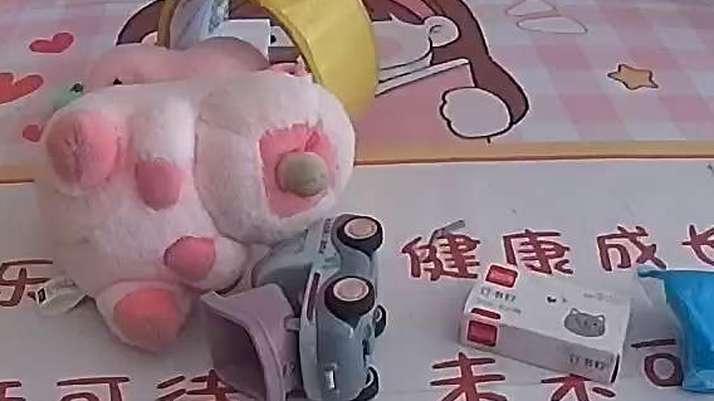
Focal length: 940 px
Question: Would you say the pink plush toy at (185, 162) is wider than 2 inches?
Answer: yes

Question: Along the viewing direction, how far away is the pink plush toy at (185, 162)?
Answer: Around 0.274 metres.

